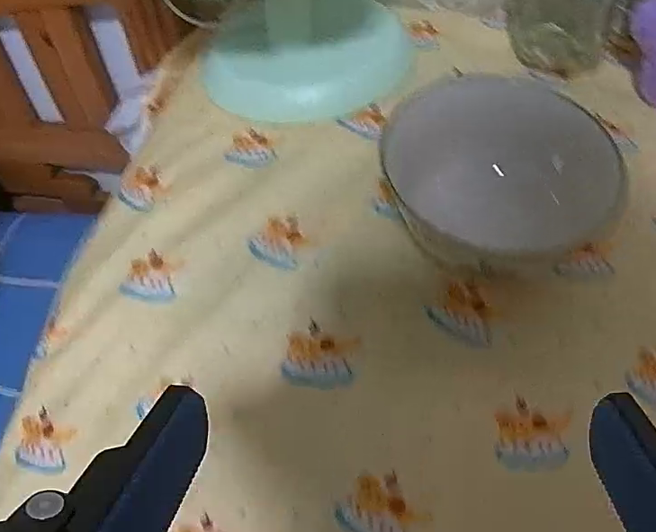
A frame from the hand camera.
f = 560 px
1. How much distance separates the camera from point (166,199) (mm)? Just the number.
351
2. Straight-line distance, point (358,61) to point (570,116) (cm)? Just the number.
17
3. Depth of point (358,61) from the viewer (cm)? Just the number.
39
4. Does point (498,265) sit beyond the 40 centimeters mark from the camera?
no
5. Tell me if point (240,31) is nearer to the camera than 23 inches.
yes
